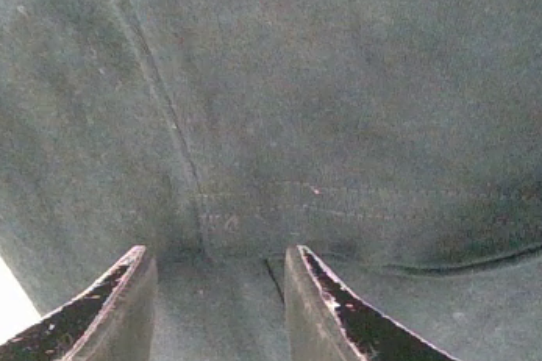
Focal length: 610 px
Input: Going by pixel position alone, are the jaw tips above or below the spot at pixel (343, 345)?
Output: In the 2D image, the jaw tips are above the spot at pixel (343, 345).
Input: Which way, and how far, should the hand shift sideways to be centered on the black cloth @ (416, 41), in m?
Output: For the black cloth @ (416, 41): 0.042 m to the right.
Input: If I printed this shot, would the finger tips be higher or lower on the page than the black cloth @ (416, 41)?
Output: The finger tips are lower in the shot.
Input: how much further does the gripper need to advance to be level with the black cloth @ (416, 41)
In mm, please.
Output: Approx. 24 mm.
